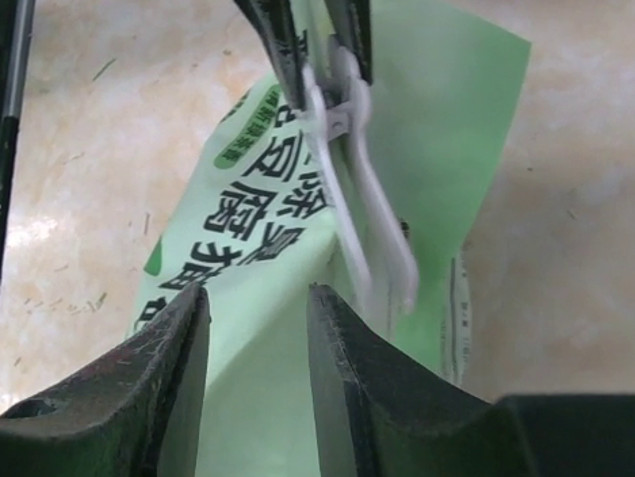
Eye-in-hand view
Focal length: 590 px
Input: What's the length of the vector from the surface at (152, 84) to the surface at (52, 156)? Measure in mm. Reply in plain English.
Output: Straight-line distance, the surface at (152, 84) to the surface at (52, 156): 100 mm.
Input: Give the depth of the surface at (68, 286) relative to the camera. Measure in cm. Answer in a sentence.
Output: Along the camera's viewing axis, the surface at (68, 286) is 41.1 cm out.
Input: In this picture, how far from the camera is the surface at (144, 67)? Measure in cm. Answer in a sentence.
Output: From the viewpoint of this photo, the surface at (144, 67) is 44.7 cm away.
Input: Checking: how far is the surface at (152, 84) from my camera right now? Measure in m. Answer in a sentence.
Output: Seen from the camera, the surface at (152, 84) lies at a depth of 0.439 m.
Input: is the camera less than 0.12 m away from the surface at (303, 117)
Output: No
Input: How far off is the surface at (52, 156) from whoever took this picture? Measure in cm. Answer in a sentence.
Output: The z-distance from the camera to the surface at (52, 156) is 45.0 cm.
